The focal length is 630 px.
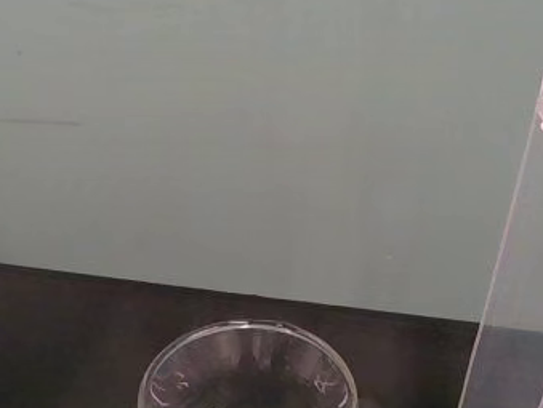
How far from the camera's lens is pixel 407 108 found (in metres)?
0.59

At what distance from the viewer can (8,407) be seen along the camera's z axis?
0.31 metres

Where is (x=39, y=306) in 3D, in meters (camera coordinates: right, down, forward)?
(-0.141, 0.062, 0.371)

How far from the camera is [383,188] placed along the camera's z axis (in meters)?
0.65

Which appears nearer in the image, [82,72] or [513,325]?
[513,325]

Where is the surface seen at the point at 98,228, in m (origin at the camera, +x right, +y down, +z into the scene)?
(-0.207, 0.029, 0.742)

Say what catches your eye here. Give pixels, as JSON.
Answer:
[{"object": "flask", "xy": [247, 386]}]

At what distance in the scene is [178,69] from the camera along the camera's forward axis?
61.3 cm

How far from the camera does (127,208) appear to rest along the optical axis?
71.9 centimetres

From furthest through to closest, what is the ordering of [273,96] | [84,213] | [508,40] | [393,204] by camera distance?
1. [84,213]
2. [393,204]
3. [273,96]
4. [508,40]

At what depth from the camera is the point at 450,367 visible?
0.34 meters

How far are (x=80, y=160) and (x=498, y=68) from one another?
43.5 centimetres

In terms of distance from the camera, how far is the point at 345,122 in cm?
61.5

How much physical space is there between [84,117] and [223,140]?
15.3cm

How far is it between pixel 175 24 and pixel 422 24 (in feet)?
0.73

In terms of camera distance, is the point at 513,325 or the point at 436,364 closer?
the point at 513,325

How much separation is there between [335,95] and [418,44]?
87 millimetres

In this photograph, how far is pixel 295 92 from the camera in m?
0.60
